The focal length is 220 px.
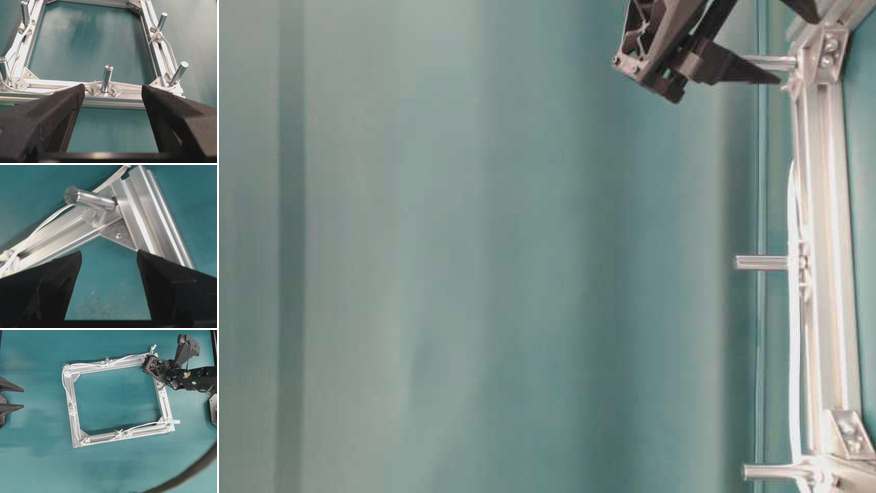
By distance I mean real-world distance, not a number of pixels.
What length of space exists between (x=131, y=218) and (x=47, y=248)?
102 millimetres

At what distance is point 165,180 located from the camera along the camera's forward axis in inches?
7.23

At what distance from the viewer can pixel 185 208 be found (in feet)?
0.583

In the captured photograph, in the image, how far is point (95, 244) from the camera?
228mm

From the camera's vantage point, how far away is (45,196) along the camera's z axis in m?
0.254

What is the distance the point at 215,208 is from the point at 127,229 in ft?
0.223

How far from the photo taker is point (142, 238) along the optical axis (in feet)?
0.551

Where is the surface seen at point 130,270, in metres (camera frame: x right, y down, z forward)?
(0.022, 0.020, 0.209)

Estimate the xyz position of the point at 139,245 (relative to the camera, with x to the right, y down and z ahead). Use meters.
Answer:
(0.025, -0.003, 0.170)

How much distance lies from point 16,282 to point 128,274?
13.7cm

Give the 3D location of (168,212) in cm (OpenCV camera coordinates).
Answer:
(4.9, -3.0, 17.5)

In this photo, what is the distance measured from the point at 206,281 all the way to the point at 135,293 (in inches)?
4.94

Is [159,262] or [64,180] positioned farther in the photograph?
[64,180]

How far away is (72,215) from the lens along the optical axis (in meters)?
0.205

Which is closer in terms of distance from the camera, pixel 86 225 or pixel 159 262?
pixel 159 262

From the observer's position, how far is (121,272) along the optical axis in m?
0.214

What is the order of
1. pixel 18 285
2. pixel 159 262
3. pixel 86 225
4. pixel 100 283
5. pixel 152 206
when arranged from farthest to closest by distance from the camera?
pixel 100 283 → pixel 86 225 → pixel 152 206 → pixel 159 262 → pixel 18 285

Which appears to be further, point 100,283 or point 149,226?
point 100,283

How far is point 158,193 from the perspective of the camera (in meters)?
0.171

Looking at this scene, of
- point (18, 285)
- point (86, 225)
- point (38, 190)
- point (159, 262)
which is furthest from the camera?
point (38, 190)

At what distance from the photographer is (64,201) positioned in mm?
241

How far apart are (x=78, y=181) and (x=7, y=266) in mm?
124

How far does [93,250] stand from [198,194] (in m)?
0.113
